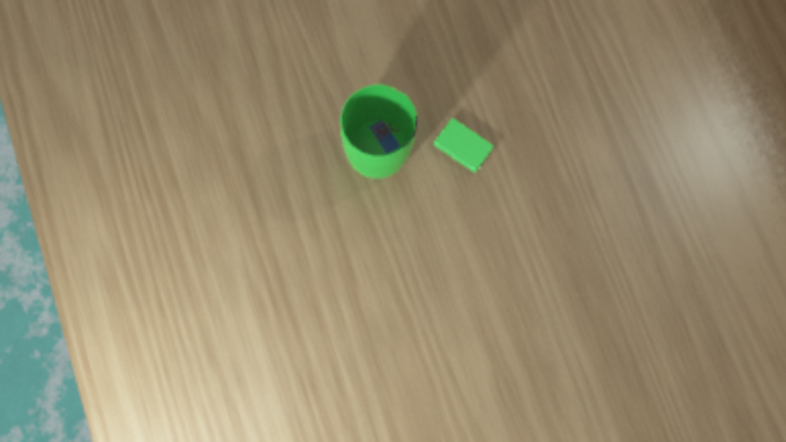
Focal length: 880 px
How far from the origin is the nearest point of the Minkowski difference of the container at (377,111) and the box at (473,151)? 0.025m
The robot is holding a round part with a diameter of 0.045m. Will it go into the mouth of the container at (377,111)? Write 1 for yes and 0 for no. 1
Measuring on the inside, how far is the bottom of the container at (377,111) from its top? 0.075m
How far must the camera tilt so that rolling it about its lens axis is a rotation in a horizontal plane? 15 degrees
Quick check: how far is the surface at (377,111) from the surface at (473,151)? 0.104m
